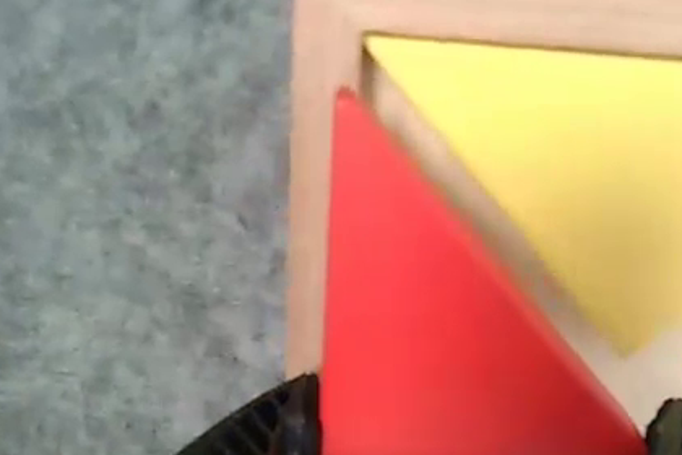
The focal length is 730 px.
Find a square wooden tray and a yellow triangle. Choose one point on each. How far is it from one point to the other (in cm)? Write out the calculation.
Square wooden tray: at (322, 91), depth ≈ 10.5 cm
Yellow triangle: at (629, 173), depth ≈ 11.6 cm
Gap in the image plane ≈ 4.9 cm
Depth gap = 11.6 - 10.5 = 1.1 cm
Straight-line distance = √(gap in the image plane² + depth gap²) = √(4.9² + 1.1²) = 5.0 cm
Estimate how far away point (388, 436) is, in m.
0.112
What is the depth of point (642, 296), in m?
0.126
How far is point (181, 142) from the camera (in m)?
0.119
